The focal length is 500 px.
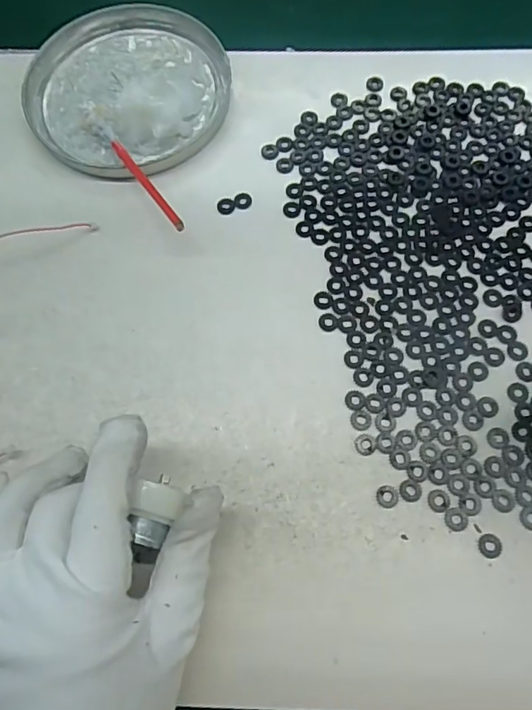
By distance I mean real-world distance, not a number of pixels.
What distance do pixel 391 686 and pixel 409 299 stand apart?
187 mm

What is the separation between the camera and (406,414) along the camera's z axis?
0.257 meters

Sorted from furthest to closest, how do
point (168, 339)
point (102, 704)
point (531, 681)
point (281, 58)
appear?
point (281, 58)
point (168, 339)
point (531, 681)
point (102, 704)

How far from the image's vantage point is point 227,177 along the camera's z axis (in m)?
0.310

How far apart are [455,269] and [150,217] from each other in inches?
7.07

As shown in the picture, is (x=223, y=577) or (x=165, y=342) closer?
(x=223, y=577)

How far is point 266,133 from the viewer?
31.8 centimetres

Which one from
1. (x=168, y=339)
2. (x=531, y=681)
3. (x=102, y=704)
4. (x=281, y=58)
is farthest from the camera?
(x=281, y=58)

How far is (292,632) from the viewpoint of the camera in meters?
0.222

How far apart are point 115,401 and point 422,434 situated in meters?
0.160

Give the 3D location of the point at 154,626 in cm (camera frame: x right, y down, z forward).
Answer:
(-4.4, 10.7, 19.6)

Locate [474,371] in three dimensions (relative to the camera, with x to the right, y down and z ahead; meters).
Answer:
(0.109, 0.009, 0.262)

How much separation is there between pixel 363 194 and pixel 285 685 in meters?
0.260

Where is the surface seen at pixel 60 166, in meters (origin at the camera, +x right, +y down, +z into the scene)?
(-0.127, -0.117, 0.317)

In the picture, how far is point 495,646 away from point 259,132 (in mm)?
305

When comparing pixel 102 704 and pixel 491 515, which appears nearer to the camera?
pixel 102 704

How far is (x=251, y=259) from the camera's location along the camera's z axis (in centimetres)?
29.4

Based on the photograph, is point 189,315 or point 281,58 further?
point 281,58

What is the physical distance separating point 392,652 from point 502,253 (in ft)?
0.706

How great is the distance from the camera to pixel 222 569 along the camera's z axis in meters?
0.233

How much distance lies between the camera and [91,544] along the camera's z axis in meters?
0.190

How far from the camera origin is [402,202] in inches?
11.79

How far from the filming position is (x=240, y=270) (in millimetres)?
292
